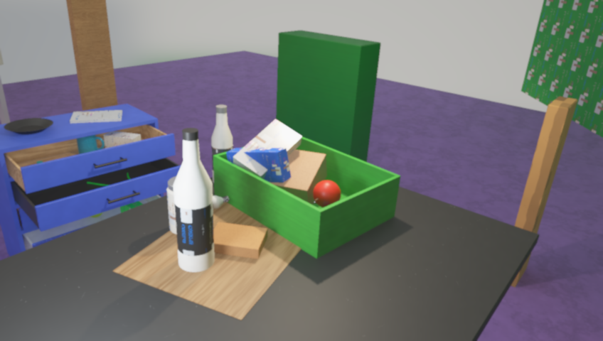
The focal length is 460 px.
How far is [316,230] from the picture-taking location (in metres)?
1.01

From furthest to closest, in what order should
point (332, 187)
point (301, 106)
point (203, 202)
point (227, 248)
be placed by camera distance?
point (301, 106) > point (332, 187) > point (227, 248) > point (203, 202)

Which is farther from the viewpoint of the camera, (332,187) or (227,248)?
(332,187)

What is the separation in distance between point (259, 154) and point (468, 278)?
0.58m

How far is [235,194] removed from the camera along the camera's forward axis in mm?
1210

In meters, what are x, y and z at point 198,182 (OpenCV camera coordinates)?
(-0.200, 0.024, 0.893)

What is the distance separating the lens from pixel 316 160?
4.121 feet

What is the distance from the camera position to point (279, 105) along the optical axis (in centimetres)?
264.4

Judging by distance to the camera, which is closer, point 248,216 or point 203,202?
point 203,202

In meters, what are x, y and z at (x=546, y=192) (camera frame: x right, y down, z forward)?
(1.023, 0.091, 1.918)

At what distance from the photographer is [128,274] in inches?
37.19

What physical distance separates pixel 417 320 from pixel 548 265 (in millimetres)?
1675

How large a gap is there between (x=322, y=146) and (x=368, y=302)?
0.56 m

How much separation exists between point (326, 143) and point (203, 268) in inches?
63.74

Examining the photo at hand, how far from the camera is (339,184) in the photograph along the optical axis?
1335mm

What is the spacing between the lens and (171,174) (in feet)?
6.28

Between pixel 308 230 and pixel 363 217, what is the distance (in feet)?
0.54

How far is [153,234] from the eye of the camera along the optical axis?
3.568 feet

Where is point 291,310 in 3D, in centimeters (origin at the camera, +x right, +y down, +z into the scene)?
(-2.0, 26.6, 87.4)

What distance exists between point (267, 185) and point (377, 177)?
1.029 ft

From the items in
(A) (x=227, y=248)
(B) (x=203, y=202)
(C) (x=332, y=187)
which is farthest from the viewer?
(C) (x=332, y=187)

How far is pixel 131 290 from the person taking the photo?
0.90m
